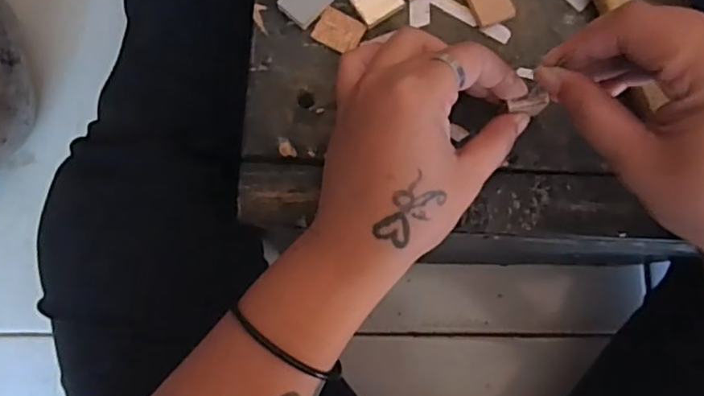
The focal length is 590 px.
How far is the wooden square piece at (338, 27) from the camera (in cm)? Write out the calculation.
Opposite edges: (317, 20), (359, 43)
Actual span ~ 2.6 cm
Span in the image = sqrt((359 - 317)**2 + (43 - 20)**2) = 48 px
Distance = focal length * actual span / span in the image = 590 * 2.6 / 48 = 32.0 cm
